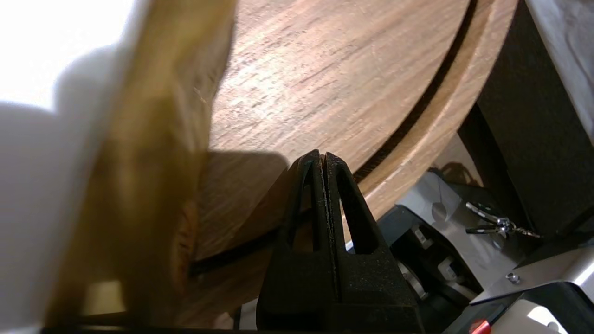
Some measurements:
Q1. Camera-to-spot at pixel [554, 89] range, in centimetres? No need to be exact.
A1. Somewhere near 47 centimetres.

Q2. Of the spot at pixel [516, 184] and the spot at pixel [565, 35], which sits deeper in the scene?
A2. The spot at pixel [516, 184], by depth.

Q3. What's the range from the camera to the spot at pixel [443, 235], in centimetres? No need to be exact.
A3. 48 centimetres, roughly.

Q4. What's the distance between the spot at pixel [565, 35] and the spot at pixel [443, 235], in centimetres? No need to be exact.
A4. Just about 33 centimetres.

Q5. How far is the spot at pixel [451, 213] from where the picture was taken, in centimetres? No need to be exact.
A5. 48 centimetres or so.

